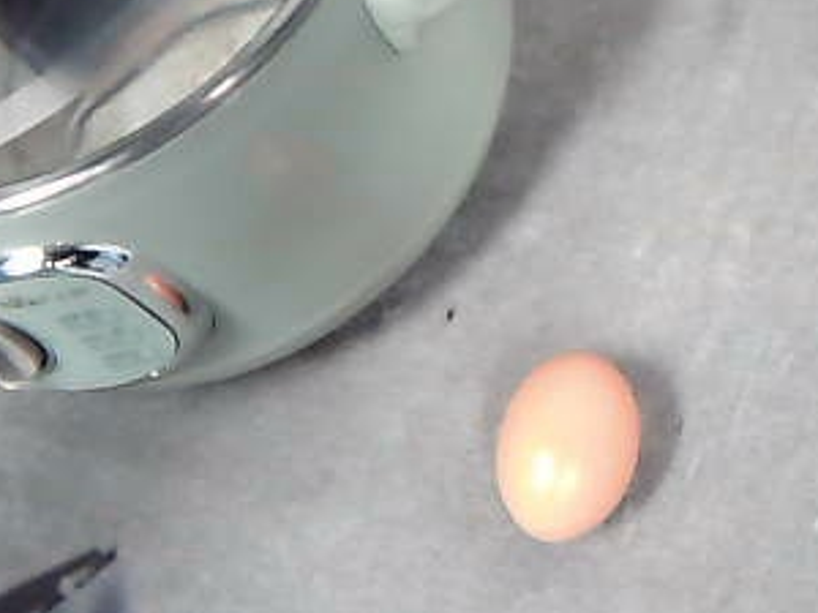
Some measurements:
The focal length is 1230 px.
Distance, the egg at (568, 445) to the pot at (336, 156)? Tell me briefly. Answer: Straight-line distance, the egg to the pot: 0.107 m.
At what distance from the camera does the pot appear? Tell me briefly. Answer: From the lens, the pot is about 0.354 m away.
What distance is the egg from the camera at? Answer in a sentence. Answer: The image puts the egg at a depth of 0.361 m.
Find the true width of the egg. Answer in a sentence. Answer: The real-world width of the egg is close to 0.044 m.
